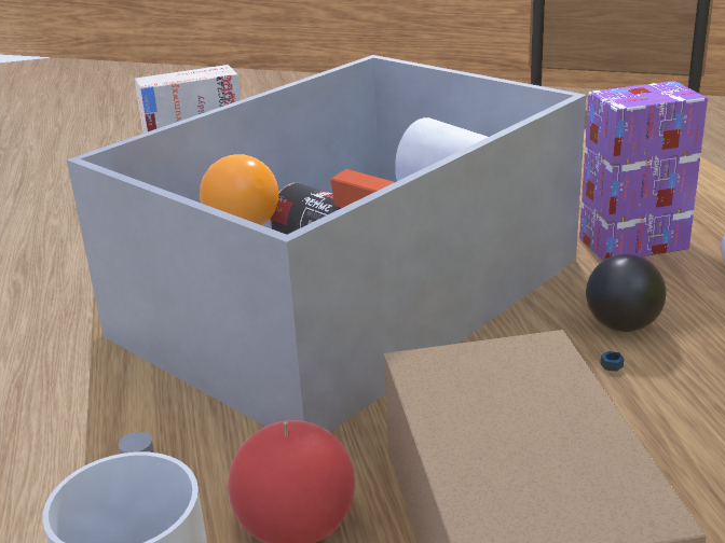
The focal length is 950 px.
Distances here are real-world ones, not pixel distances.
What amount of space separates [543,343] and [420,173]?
159mm

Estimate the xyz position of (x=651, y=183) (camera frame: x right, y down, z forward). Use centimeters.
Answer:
(27.6, -8.4, 90.8)

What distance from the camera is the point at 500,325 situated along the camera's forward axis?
33.11 inches

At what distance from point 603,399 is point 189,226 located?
315mm

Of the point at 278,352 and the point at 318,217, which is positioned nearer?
the point at 278,352

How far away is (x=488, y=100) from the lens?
0.93 metres

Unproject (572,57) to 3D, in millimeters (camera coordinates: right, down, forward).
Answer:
(518, -529, 2344)

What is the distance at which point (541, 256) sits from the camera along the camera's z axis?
2.914 ft

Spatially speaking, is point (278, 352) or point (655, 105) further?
point (655, 105)

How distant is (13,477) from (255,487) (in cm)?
154.5

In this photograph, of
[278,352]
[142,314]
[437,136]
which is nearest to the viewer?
[278,352]

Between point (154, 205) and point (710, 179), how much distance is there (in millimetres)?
690

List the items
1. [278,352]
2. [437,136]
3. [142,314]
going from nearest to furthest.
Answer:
[278,352], [142,314], [437,136]

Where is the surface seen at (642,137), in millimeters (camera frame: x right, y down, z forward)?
(260, -125, 883)

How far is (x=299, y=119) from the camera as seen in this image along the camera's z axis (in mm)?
957

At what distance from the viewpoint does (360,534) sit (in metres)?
0.62

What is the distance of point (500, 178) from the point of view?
2.610ft

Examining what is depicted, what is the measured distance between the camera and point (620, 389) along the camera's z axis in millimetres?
747

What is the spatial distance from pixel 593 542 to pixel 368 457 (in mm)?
232

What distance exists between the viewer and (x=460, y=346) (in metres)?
0.66

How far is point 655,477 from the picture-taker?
52.8 cm

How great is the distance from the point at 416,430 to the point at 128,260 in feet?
1.03

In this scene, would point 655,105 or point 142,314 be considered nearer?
point 142,314
